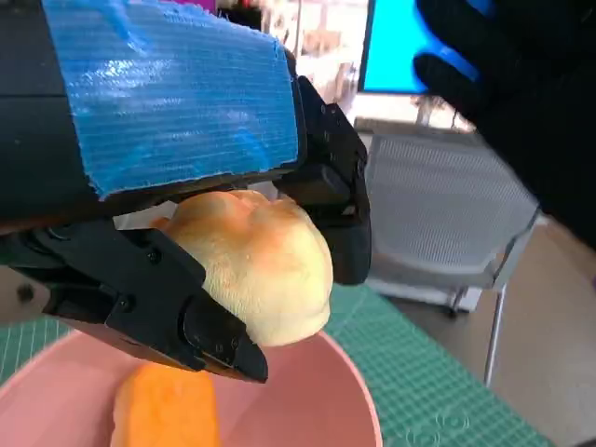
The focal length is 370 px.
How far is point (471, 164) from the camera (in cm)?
91.5
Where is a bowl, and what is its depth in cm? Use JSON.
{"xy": [313, 402], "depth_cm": 24.1}
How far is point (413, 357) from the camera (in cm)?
36.1
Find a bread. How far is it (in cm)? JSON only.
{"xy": [164, 407], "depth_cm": 21.1}
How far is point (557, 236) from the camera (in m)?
2.373
